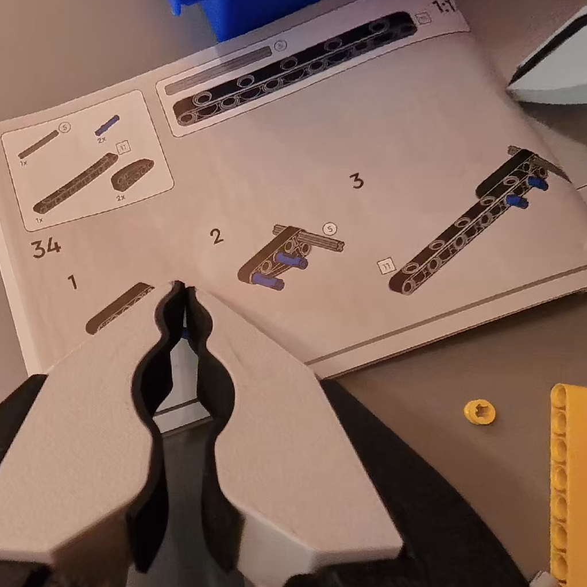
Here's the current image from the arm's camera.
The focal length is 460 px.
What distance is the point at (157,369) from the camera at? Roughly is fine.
Looks like 10 cm.

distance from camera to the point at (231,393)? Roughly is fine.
It's about 9 cm away.

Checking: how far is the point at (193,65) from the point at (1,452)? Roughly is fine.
Around 15 cm, point to point.

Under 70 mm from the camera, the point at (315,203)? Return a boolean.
false

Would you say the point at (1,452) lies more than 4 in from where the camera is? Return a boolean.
false

